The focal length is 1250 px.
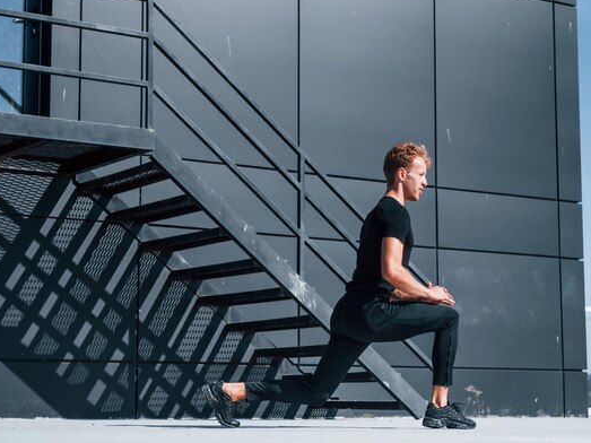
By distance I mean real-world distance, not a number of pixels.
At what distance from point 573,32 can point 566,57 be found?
395 millimetres

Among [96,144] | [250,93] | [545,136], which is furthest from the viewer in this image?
[545,136]

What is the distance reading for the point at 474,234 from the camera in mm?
14871

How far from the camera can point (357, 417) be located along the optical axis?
13.5 meters

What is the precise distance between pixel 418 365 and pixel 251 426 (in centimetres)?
438

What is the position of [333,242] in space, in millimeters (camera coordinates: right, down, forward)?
(421, 229, 13678)

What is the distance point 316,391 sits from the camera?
9078 millimetres

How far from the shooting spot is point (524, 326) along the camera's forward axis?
1515 centimetres

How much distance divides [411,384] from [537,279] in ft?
7.68

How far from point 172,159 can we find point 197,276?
1.70m

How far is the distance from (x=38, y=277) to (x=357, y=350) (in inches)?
153

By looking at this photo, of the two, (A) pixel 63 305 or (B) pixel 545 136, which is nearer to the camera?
(A) pixel 63 305

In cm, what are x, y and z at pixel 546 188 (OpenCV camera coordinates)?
(312, -42, 1551)

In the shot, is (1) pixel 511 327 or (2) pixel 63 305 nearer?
(2) pixel 63 305

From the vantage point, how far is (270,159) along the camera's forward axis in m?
11.3

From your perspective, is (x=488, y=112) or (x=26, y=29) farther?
(x=488, y=112)

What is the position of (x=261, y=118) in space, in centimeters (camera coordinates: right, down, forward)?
(-35, -105, 1270)

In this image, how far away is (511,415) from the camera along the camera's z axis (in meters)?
14.8

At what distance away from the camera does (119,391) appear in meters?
12.0

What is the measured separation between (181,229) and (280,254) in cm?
123

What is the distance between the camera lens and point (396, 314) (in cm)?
883

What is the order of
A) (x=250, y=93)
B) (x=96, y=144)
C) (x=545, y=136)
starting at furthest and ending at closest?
1. (x=545, y=136)
2. (x=250, y=93)
3. (x=96, y=144)

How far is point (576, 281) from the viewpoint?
51.4 feet
